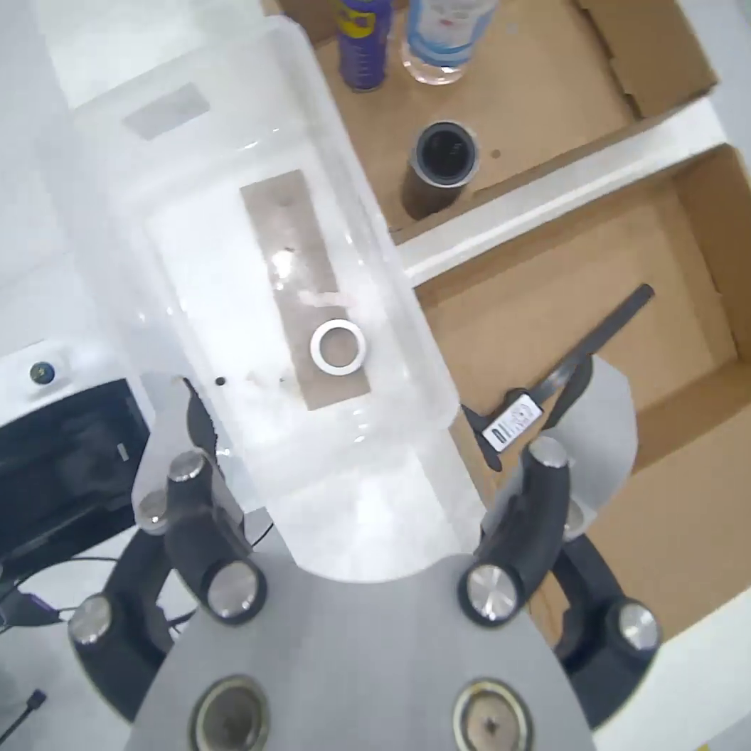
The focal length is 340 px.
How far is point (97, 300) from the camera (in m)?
0.214
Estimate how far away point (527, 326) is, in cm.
32.3
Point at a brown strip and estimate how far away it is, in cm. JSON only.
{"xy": [279, 204], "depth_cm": 30.7}
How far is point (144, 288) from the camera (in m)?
0.303
